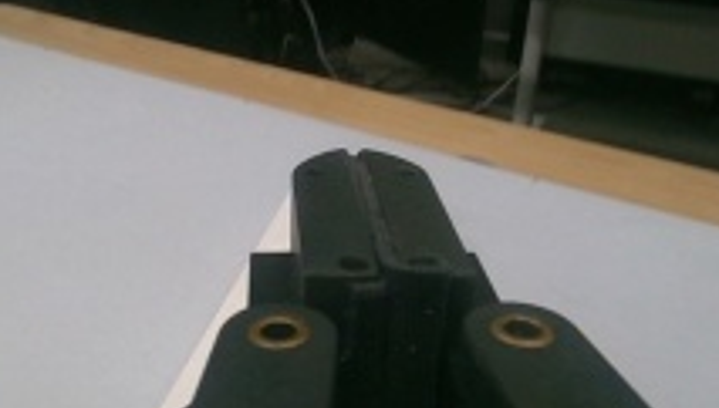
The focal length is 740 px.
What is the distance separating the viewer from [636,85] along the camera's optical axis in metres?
2.205

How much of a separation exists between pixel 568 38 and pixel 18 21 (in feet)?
4.631

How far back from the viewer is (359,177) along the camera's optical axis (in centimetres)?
10.3

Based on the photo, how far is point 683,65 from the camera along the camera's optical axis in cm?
174.9

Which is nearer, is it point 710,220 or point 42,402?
point 42,402

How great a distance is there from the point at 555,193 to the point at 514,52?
1.785 metres

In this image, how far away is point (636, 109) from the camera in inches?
83.79

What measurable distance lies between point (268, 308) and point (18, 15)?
753mm

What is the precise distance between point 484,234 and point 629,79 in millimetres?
1925

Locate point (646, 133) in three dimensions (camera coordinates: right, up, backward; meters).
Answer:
(0.744, 0.189, -2.012)

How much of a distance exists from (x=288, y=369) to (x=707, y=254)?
364 millimetres

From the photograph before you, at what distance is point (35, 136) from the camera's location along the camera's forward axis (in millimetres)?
454

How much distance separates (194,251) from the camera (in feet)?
1.190

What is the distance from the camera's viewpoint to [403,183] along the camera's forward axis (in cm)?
9.9

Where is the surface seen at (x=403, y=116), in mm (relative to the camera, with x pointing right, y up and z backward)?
(31, 64, -540)

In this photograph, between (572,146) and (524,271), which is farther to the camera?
(572,146)

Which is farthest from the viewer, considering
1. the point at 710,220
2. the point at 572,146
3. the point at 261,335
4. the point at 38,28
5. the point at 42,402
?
the point at 38,28

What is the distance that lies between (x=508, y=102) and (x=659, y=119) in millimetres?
412

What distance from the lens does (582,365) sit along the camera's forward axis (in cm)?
6.8

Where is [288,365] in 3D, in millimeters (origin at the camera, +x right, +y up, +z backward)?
(-6, -14, -66)

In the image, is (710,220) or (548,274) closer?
(548,274)

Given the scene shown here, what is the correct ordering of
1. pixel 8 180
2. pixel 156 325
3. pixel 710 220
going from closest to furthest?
pixel 156 325
pixel 8 180
pixel 710 220

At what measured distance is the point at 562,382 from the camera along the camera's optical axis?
6.5 cm
